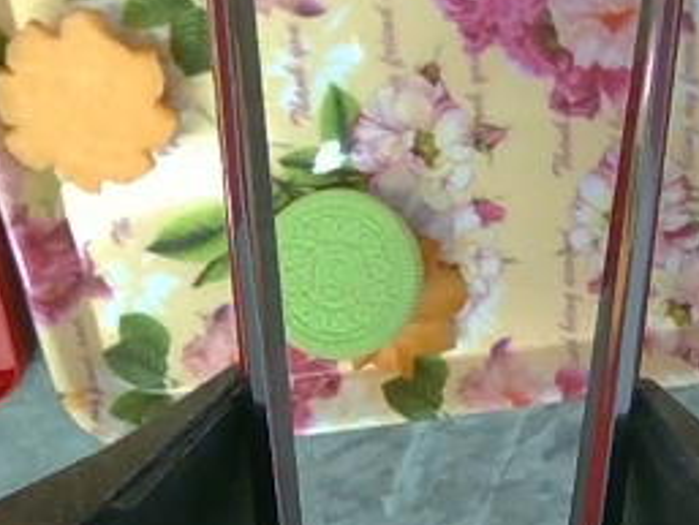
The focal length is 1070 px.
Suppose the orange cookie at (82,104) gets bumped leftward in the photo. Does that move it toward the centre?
no

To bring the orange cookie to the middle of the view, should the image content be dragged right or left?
right

